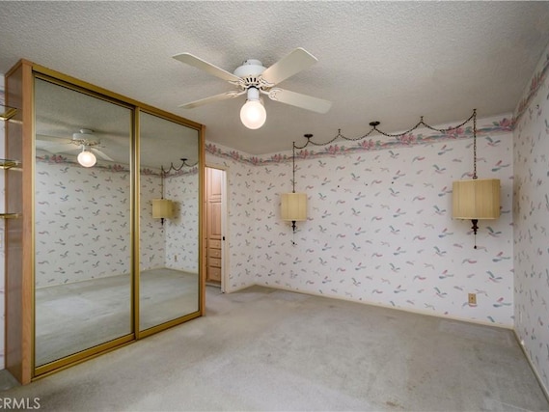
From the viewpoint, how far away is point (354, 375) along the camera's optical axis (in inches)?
83.3

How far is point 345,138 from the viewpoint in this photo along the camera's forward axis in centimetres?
394

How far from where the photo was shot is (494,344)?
100 inches

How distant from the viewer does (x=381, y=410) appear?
174 centimetres

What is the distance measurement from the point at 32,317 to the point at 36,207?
2.72 ft

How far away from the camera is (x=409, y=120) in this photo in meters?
3.19

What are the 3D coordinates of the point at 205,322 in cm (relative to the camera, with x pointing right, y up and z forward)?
(-81, -137, 320)

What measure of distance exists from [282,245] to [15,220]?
11.0 feet

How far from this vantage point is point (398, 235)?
3.59 m

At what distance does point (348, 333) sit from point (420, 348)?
2.25 feet

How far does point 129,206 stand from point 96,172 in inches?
16.7

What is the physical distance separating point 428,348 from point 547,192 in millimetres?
1662

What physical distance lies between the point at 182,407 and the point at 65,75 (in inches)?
105

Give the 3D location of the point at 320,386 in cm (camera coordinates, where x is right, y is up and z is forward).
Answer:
(35, -134, 200)

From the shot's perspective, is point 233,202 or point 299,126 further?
point 233,202

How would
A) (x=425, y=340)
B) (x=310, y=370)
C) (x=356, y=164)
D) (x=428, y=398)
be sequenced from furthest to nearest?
(x=356, y=164), (x=425, y=340), (x=310, y=370), (x=428, y=398)

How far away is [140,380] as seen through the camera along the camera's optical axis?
2097 millimetres

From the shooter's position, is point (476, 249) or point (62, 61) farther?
point (476, 249)

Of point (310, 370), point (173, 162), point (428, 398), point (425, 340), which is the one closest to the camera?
point (428, 398)

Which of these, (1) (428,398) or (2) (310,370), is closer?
(1) (428,398)

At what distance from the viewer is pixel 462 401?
5.89 feet

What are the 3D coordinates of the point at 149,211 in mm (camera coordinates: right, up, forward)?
(-1343, -62, 2956)

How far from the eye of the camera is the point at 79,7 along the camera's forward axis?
4.99 ft
